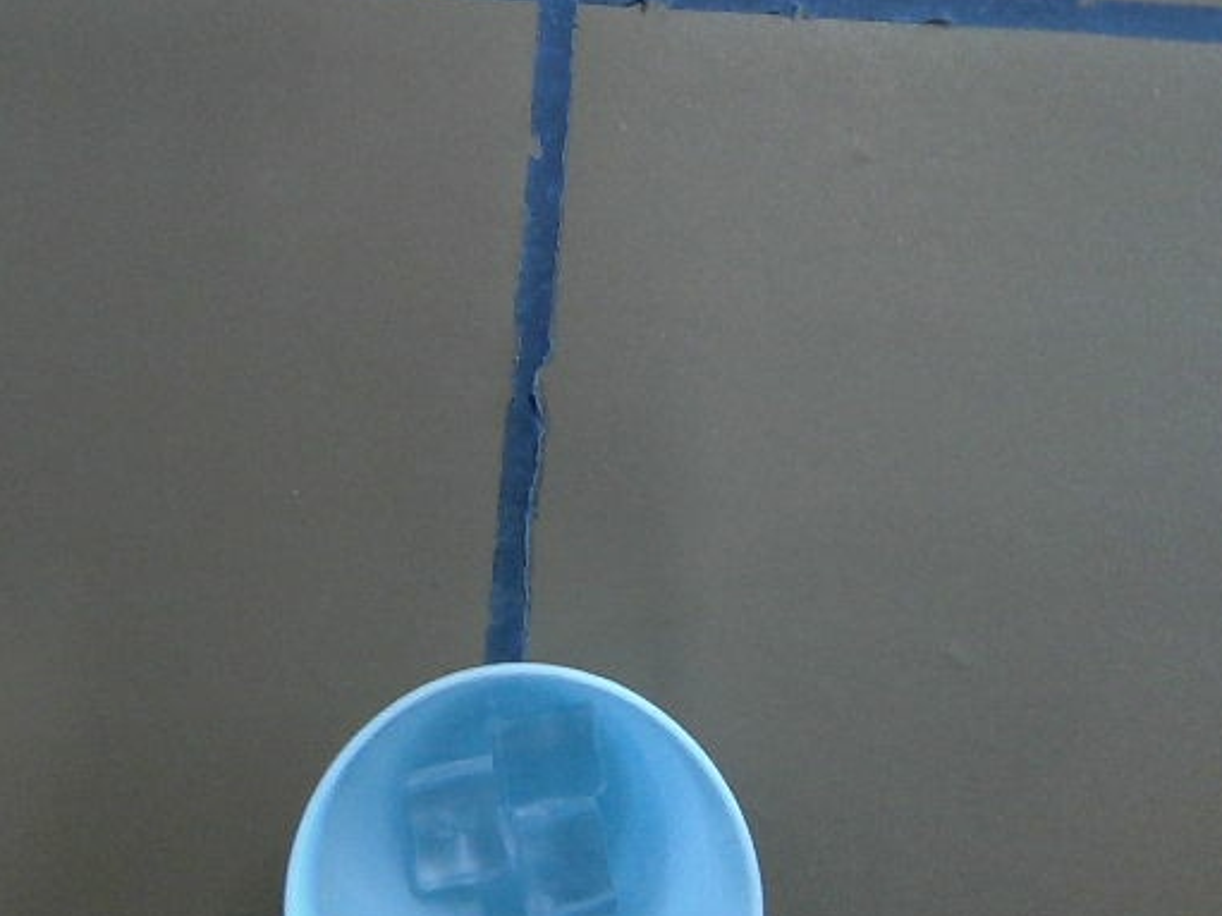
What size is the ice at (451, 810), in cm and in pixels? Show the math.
True span ≈ 2.6 cm
Opposite edges: (445, 764), (463, 885)
Apparent span = √((463 - 445)² + (885 - 764)²) = 122 px
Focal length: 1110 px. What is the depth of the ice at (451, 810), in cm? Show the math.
Distance = focal length × true span / apparent span = 1110 × 2.6 / 122 = 23.7 cm
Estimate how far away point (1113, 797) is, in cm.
25.6
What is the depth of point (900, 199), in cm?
27.5
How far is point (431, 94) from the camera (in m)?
0.281
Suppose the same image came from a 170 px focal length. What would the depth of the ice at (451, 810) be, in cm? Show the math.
Distance = focal length × true span / apparent span = 170 × 2.6 / 122 = 3.6 cm
